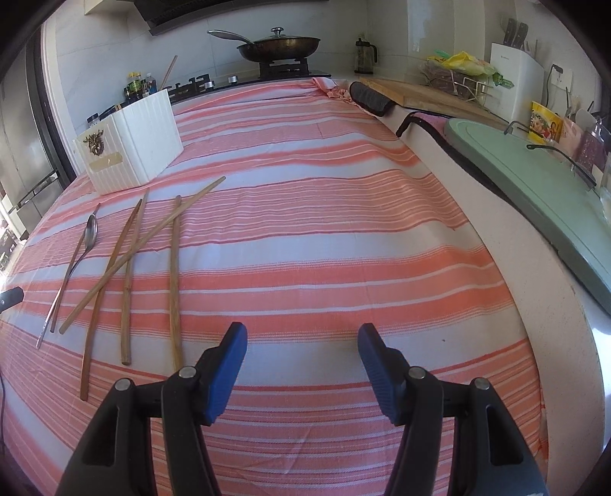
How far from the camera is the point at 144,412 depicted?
0.190 feet

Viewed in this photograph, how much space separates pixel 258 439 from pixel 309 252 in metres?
0.123

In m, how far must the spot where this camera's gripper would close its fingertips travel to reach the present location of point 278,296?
0.027

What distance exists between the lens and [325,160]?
252 millimetres

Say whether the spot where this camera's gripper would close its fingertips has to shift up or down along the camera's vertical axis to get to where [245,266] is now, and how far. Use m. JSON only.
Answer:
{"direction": "up", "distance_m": 0.035}

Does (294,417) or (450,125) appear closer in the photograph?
(294,417)

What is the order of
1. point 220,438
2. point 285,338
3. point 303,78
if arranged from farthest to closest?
point 303,78 → point 285,338 → point 220,438

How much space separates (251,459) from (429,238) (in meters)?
0.180

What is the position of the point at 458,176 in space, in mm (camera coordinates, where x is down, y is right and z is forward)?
(-76, 136, 160)

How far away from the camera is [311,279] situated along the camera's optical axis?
0.150 m

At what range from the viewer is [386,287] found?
140 mm

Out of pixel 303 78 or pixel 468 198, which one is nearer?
pixel 468 198

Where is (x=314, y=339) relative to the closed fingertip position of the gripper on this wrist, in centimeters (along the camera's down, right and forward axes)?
(0.5, 0.6, -0.5)

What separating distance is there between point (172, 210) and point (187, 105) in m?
0.557

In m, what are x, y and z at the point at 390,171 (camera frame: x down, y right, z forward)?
(-0.093, 0.090, 0.214)

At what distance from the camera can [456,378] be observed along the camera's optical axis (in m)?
0.095

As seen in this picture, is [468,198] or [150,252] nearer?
[468,198]

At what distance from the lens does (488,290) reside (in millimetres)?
120

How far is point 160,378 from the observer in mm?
110

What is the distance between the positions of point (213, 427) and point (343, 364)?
0.077m

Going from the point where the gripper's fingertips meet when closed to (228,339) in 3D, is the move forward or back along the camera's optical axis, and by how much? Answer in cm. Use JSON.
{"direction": "back", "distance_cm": 3.1}

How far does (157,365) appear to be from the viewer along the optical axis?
115 mm

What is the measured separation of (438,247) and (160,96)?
0.402 metres

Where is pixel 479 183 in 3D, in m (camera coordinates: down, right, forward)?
(-0.060, 0.134, 0.131)

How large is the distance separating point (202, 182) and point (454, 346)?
28.6 cm

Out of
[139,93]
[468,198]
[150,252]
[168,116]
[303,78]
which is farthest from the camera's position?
[139,93]

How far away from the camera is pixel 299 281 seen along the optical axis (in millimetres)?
150
